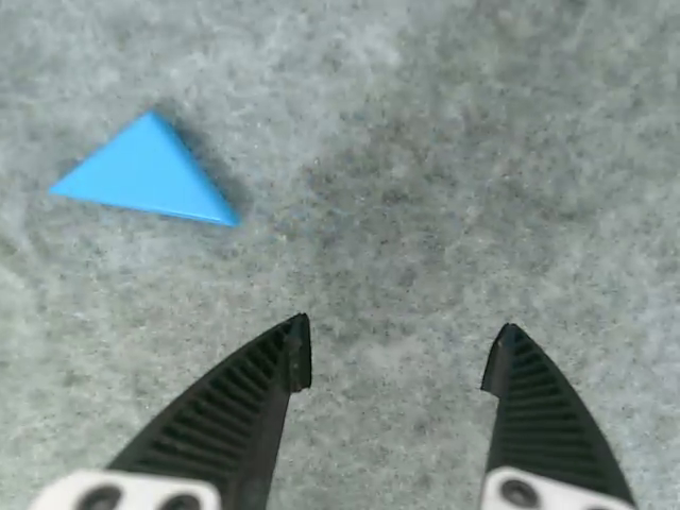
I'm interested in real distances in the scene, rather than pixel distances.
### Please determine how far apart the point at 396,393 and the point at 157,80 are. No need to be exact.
111 millimeters

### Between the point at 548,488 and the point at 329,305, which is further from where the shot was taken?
the point at 329,305

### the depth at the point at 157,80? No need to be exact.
124 millimeters

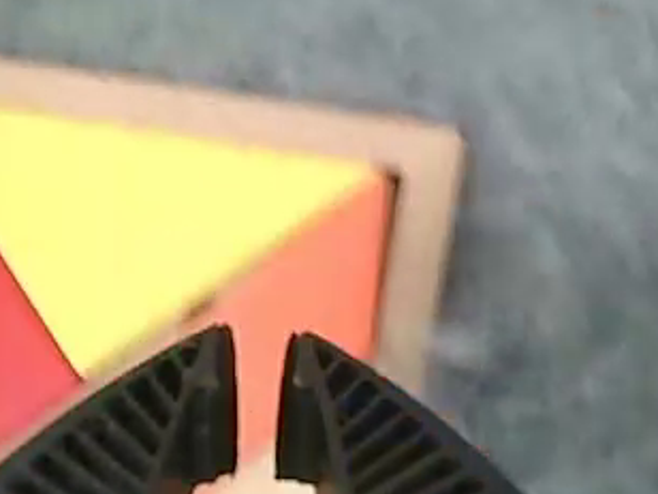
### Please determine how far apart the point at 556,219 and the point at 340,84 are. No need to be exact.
51 millimeters

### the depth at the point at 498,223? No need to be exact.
191 millimeters

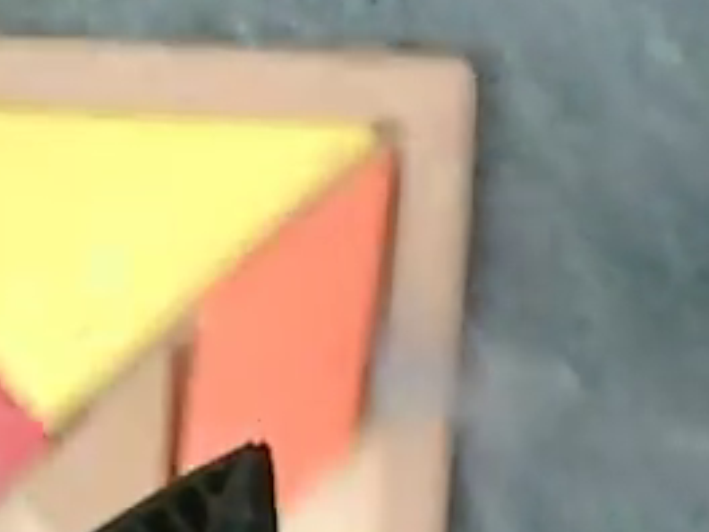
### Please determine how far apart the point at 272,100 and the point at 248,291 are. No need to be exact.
30 millimeters

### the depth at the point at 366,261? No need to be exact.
186 millimeters

